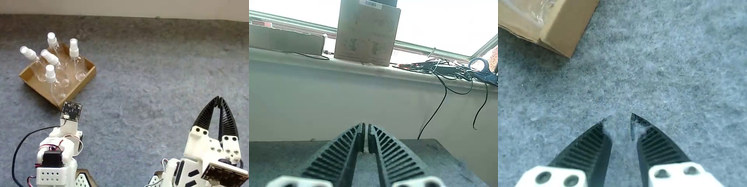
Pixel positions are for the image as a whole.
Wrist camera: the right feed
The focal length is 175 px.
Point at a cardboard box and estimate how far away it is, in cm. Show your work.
Pixel: (562, 27)
Edges: (504, 28), (585, 28)
Apparent span = 585 - 504 = 81 px
True span ≈ 5.6 cm
Depth = focal length · true span / apparent span = 175 · 5.6 / 81 = 12.1 cm
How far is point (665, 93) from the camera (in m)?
0.132
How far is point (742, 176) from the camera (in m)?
0.121
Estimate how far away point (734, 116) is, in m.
0.124
